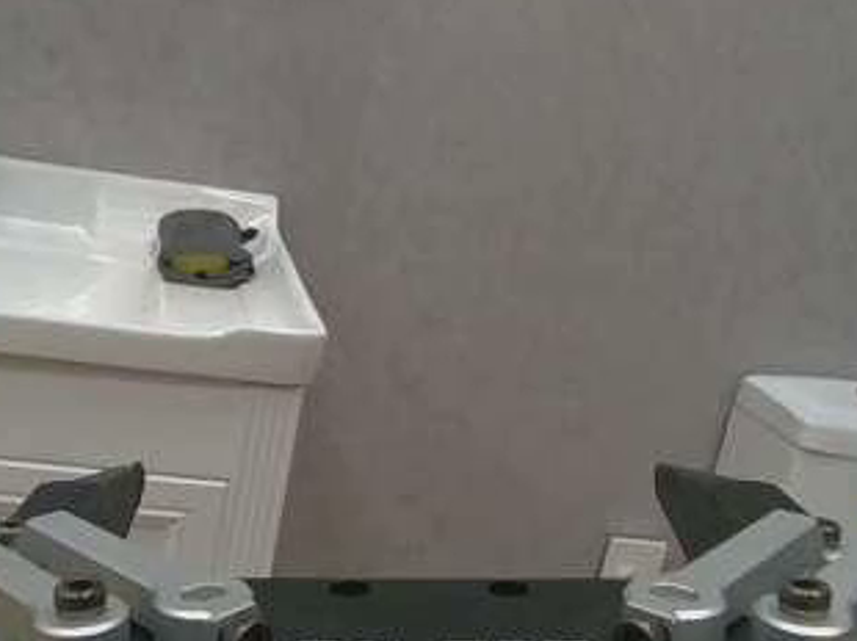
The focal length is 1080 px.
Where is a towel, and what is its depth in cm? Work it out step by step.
Position in the image: (205, 247)
Edges: (159, 243), (250, 251)
Size in pixels = sqrt((250 - 159)^2 + (251 - 243)^2) = 91 px
Real size ≈ 9.9 cm
Depth = focal length * real size / size in pixels = 1080 * 9.9 / 91 = 117.5 cm
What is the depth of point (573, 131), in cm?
139.7
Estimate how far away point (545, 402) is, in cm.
148.7
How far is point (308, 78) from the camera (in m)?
1.333
